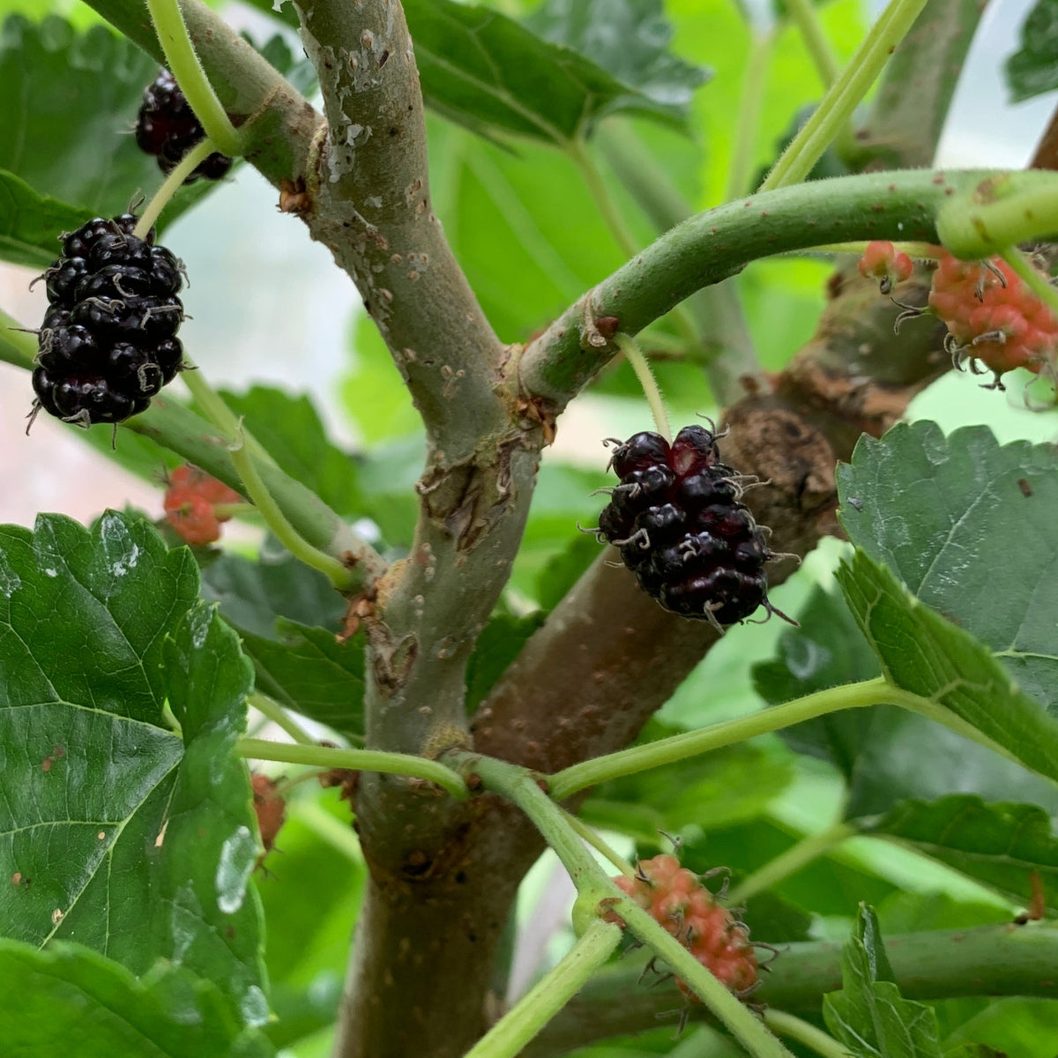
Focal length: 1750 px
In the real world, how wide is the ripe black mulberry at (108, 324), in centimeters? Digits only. 1.5
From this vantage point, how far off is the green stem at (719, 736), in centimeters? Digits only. 18.5
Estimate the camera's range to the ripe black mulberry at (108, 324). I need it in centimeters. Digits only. 18.3
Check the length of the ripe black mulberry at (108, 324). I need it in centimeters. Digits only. 2.3
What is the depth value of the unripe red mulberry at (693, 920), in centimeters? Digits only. 20.0
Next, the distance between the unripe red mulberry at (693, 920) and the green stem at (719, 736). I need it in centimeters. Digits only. 2.7
